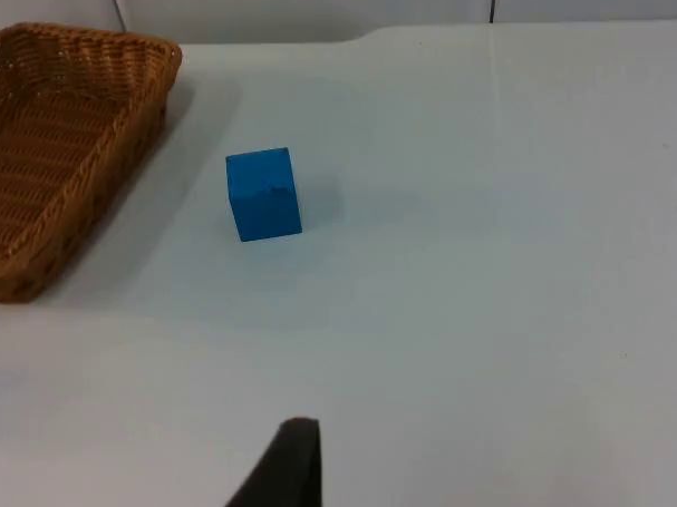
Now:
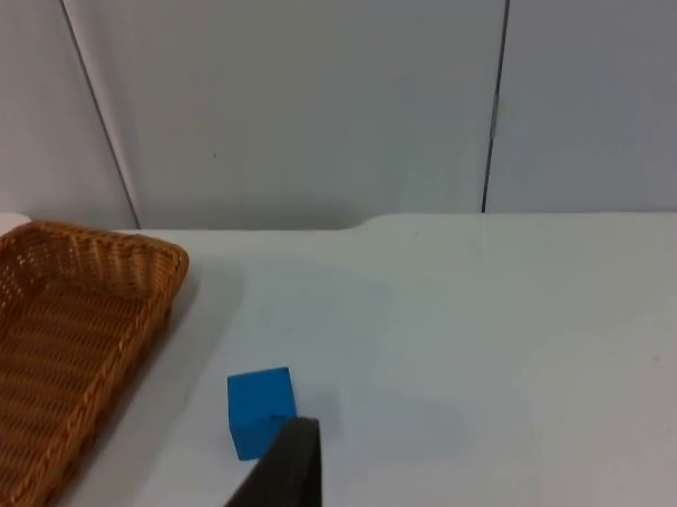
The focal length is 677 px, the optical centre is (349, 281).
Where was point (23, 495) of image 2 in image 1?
[21, 249]
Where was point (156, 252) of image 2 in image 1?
[148, 48]
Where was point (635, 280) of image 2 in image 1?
[647, 79]
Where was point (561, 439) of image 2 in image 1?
[566, 217]
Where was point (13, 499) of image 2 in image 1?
[11, 252]
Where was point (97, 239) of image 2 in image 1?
[87, 37]
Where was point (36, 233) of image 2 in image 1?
[24, 35]
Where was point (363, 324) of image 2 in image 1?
[364, 125]
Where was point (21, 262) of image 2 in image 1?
[11, 66]
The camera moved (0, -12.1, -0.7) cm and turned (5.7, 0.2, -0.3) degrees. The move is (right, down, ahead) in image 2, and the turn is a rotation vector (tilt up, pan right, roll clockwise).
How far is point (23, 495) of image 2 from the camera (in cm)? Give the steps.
In image 1: (21, 249)
Lens distortion: small
Corrected for the turn = (21, 249) rotated by (-5.7, -0.2, 0.3) degrees = (18, 315)
Shift in y = 315 - 495 = -180 px
Pixels from centre = 315 - 281 = 34 px
Depth = (focal length * move down - pixels from centre * move ahead) / shift = (677 * (-12.1) - 34 * (-0.7)) / (-180) = (-8191.7 - (-23.8)) / (-180) = -8167.9 / (-180) = 45.4 cm
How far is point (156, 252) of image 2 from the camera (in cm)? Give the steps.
In image 1: (148, 48)
Lens distortion: small
Corrected for the turn = (148, 48) rotated by (-5.7, -0.2, 0.3) degrees = (152, 120)
Shift in y = 120 - 252 = -132 px
Pixels from centre = 120 - 281 = -161 px
Depth = (focal length * move down - pixels from centre * move ahead) / shift = (677 * (-12.1) - (-161) * (-0.7)) / (-132) = (-8191.7 - 112.7) / (-132) = -8304.4 / (-132) = 62.9 cm
